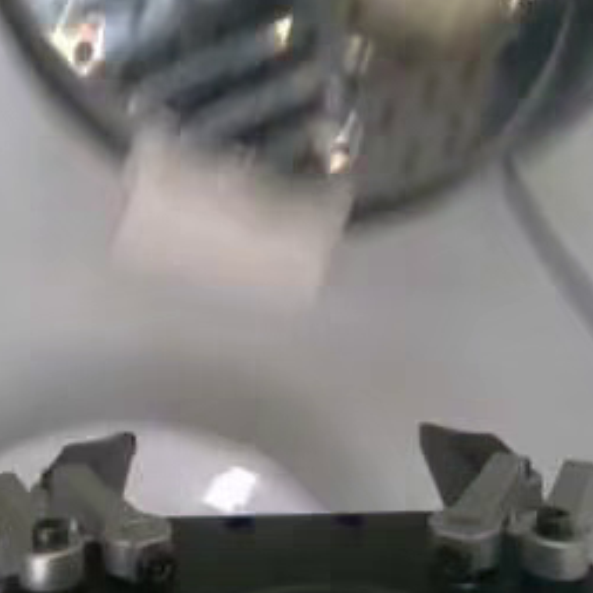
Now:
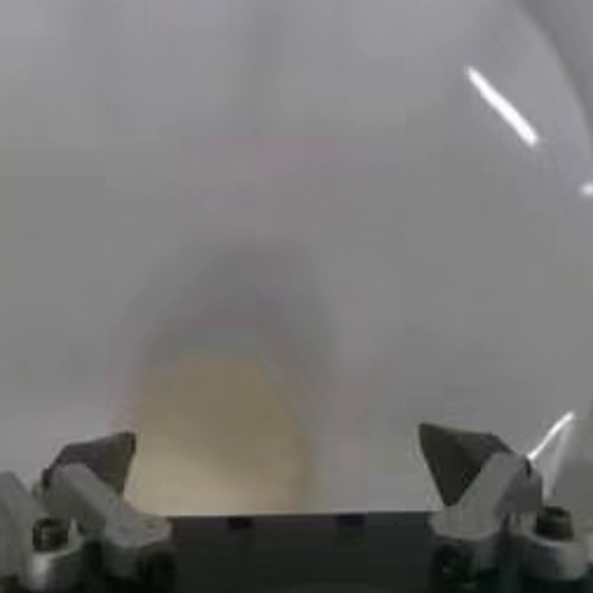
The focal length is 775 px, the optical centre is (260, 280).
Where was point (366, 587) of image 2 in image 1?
on the gripper
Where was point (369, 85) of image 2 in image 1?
hidden
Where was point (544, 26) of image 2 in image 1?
hidden
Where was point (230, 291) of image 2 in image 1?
out of view
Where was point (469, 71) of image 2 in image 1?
out of view
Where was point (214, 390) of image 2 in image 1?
out of view
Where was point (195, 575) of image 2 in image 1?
on the gripper
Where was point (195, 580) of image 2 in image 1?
on the gripper
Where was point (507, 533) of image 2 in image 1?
on the gripper
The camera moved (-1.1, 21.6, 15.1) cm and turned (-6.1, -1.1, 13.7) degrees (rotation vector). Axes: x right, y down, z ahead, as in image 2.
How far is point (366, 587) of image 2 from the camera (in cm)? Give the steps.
In image 1: it moves with the camera, so can't triangulate
Depth by eye ~ 13.9 cm
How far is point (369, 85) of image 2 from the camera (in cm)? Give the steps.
In image 1: hidden, so can't triangulate
Depth by eye ~ 32.9 cm
